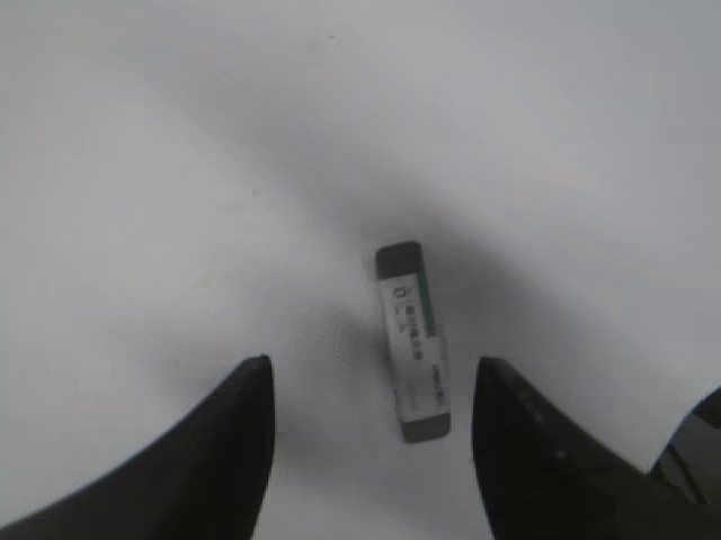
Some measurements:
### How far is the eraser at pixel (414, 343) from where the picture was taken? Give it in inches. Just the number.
6.9

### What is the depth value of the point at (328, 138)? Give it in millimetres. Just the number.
185

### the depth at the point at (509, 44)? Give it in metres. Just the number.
0.191

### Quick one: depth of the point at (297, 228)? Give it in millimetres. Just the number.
184

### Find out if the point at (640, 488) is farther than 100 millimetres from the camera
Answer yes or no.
No

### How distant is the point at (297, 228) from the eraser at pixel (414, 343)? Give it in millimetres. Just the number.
53

